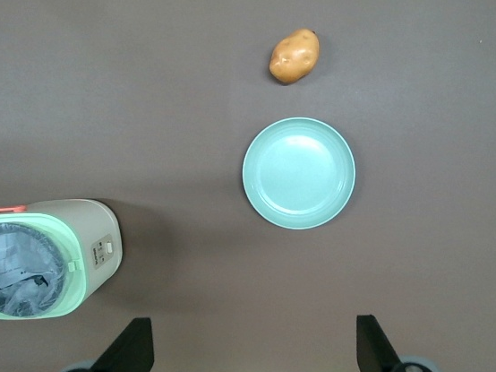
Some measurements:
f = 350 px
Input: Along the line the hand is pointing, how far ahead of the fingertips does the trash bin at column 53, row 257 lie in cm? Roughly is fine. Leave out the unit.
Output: 31
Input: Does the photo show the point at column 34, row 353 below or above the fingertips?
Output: below
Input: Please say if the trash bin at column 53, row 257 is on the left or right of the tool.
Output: left
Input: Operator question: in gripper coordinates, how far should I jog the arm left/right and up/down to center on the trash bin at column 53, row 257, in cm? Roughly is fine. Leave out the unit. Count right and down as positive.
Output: [-31, 7]
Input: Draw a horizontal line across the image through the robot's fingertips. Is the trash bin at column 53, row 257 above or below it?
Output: above
